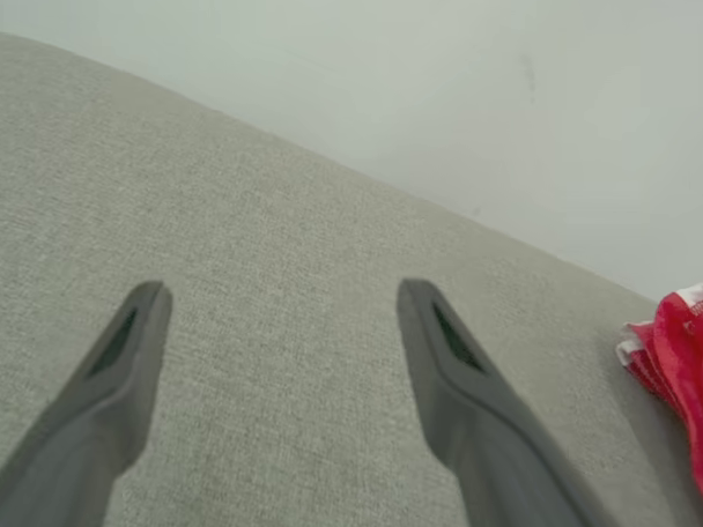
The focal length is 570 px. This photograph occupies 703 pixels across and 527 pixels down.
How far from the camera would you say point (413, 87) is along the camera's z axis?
1.908ft

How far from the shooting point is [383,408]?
223 millimetres

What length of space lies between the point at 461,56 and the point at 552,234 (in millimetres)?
229

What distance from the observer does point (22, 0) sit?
544 millimetres

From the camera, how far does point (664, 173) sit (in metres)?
0.624

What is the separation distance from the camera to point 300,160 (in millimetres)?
377

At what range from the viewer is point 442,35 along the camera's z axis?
55.4 centimetres

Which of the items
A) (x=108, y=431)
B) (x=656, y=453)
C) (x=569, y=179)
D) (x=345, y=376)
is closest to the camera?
(x=108, y=431)

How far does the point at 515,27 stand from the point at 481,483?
0.553 m

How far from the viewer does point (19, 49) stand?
1.165 feet

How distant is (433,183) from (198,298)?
451 mm

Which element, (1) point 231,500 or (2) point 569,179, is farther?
(2) point 569,179

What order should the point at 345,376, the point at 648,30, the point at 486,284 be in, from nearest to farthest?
the point at 345,376
the point at 486,284
the point at 648,30

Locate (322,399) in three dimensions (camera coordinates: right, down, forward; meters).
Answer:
(-0.011, 0.051, 0.214)

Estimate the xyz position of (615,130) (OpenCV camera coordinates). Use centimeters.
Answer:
(26.2, -13.5, 60.0)

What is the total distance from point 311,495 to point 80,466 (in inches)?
5.02

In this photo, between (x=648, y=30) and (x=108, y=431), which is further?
(x=648, y=30)

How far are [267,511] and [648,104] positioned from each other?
0.568 metres

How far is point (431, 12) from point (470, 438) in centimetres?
53.6

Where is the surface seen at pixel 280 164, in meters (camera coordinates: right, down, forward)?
(-0.046, -0.064, 0.357)

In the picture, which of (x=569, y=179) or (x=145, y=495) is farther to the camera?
(x=569, y=179)

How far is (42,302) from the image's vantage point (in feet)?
0.629

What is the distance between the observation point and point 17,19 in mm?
554
